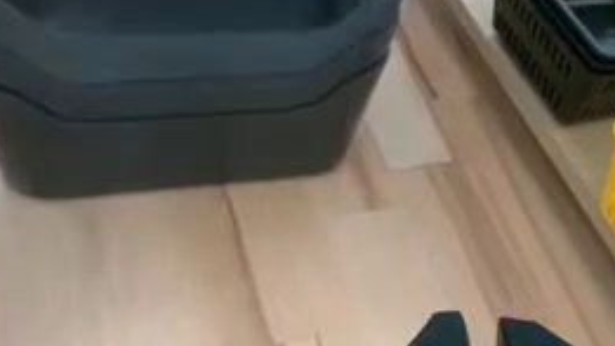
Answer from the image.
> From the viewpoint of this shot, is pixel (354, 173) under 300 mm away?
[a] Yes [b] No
b
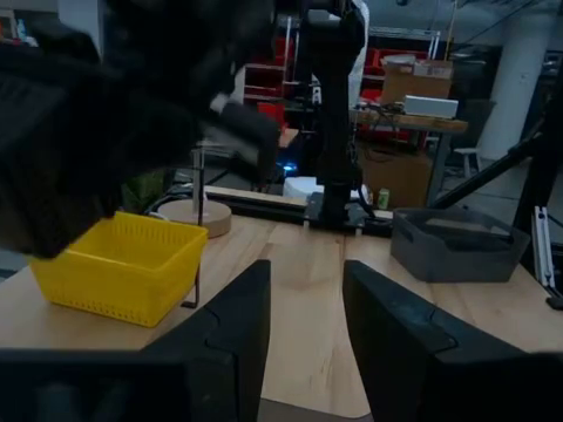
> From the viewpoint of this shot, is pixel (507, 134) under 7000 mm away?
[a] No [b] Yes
b
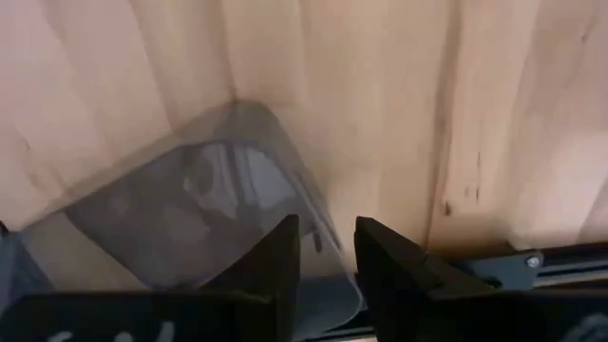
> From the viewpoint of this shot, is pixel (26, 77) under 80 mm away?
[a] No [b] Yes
a
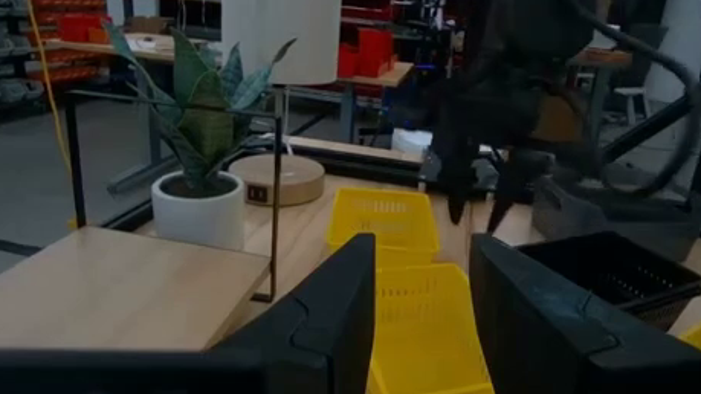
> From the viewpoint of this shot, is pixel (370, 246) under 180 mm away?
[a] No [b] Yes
b
